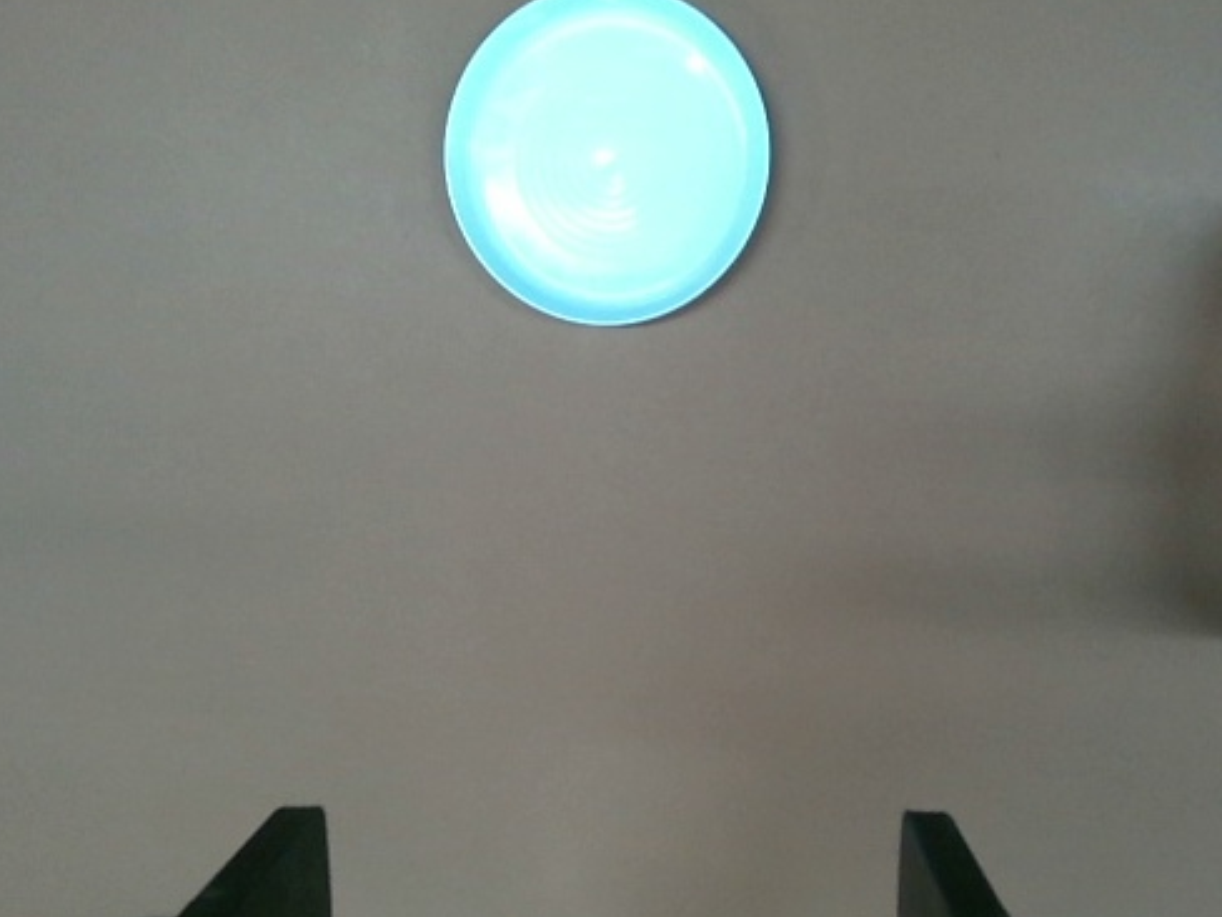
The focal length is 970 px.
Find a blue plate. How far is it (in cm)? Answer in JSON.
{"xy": [607, 139], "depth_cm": 55.8}
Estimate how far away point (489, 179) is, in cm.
56.4
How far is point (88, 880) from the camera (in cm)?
69.3
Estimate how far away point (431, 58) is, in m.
0.561
